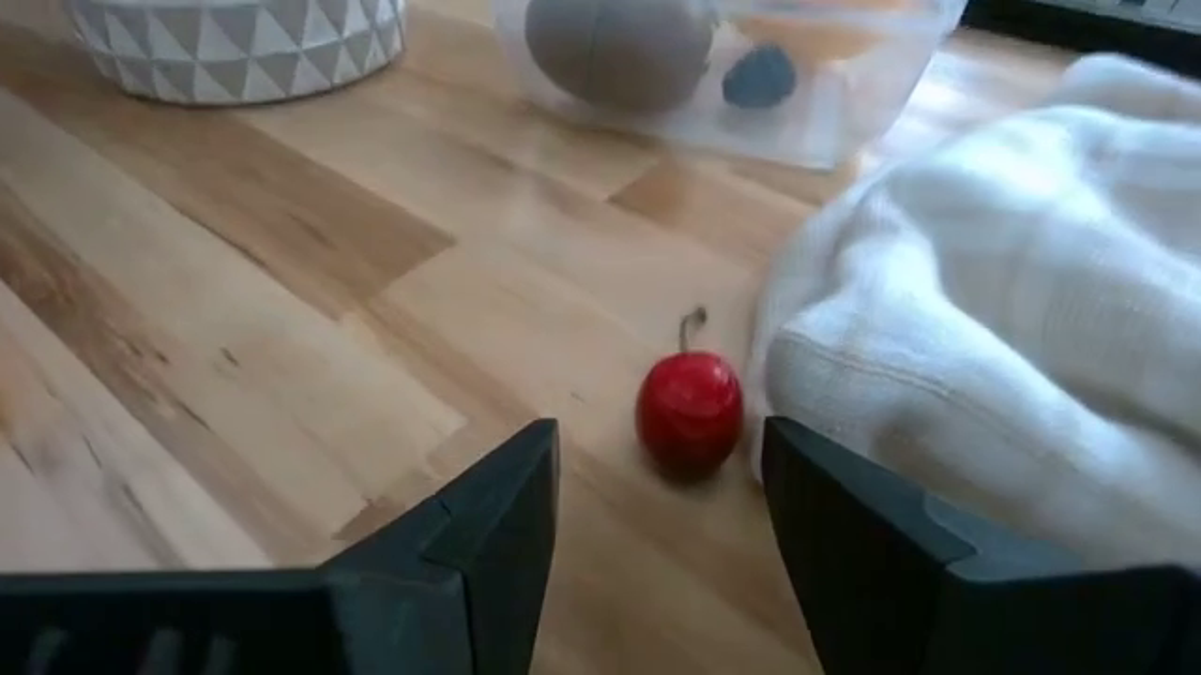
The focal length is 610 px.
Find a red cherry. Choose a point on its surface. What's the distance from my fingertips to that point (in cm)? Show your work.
Where the fingertips would meet: pixel (670, 442), depth ≈ 10.9 cm
Red cherry: pixel (689, 413), depth ≈ 11.3 cm
Ahead = object depth − fingertip depth = 11.3 − 10.9 = 0.4 cm
Right of the fingertips ≈ 0.4 cm
Down from the fingertips ≈ -0.5 cm
Total distance = √(ahead² + right² + down²) = √(0.4² + 0.4² + (-0.5)²) = 0.8 cm
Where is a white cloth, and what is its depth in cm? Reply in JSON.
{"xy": [993, 357], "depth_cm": 9.6}
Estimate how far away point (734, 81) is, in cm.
19.6
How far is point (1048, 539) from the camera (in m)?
0.10
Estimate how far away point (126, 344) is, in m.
0.14
